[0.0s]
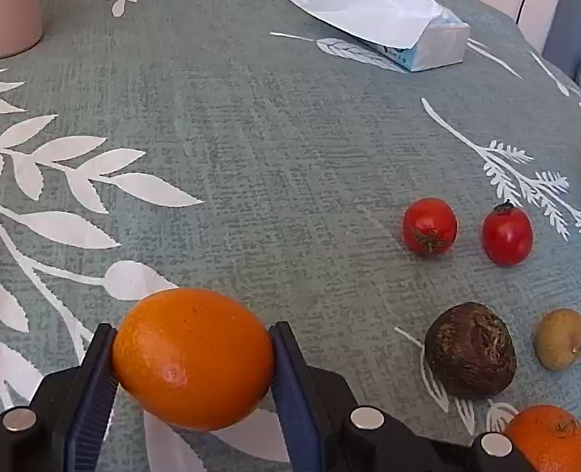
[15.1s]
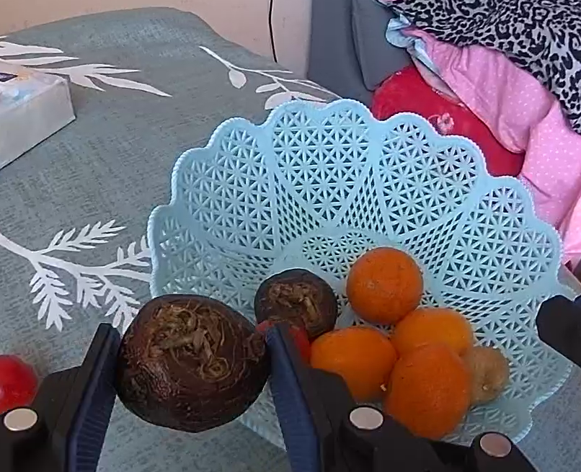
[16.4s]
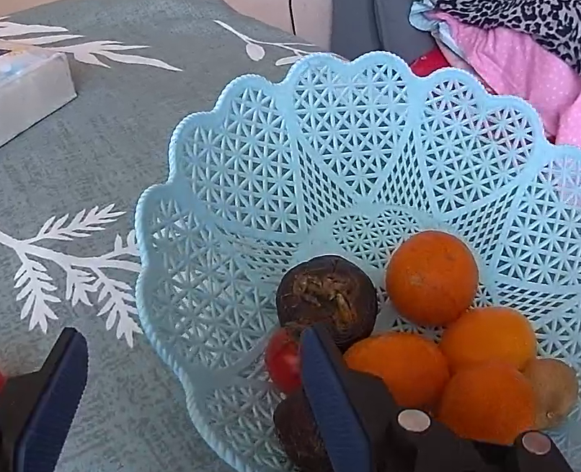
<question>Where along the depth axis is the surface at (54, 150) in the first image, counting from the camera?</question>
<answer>Maybe 198 millimetres.</answer>
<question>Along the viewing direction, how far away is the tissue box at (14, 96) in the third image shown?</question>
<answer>It's roughly 241 millimetres from the lens.</answer>
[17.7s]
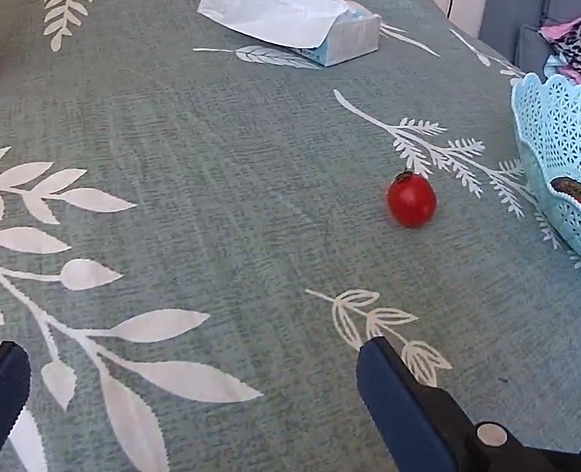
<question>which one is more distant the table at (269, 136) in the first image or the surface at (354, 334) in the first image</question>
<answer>The table at (269, 136) in the first image lies farther out.</answer>
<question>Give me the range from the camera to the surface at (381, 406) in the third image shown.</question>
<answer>Depth: 87 millimetres.</answer>
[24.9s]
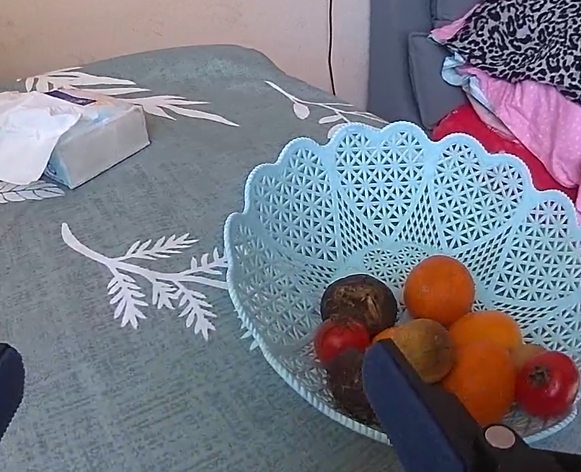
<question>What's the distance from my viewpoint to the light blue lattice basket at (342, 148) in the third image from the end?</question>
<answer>Depth: 234 millimetres.</answer>
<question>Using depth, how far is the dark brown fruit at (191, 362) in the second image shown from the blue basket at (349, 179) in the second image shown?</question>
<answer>It's about 202 millimetres.</answer>
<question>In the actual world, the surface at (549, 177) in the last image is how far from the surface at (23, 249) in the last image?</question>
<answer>Approximately 1312 millimetres.</answer>
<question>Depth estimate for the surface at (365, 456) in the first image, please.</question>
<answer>Looks like 76 millimetres.</answer>
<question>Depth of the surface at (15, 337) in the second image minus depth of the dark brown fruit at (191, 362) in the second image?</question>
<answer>The surface at (15, 337) in the second image is 88 millimetres farther back.</answer>
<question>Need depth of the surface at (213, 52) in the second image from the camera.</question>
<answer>Roughly 452 millimetres.</answer>
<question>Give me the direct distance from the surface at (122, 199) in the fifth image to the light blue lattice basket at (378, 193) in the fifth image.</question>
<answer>Around 186 millimetres, point to point.</answer>
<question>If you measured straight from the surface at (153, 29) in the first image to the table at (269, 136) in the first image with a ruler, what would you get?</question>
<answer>The distance is about 154 millimetres.</answer>
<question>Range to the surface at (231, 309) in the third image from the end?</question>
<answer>It's 167 millimetres away.</answer>
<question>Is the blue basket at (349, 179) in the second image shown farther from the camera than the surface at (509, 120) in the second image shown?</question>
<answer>No.</answer>
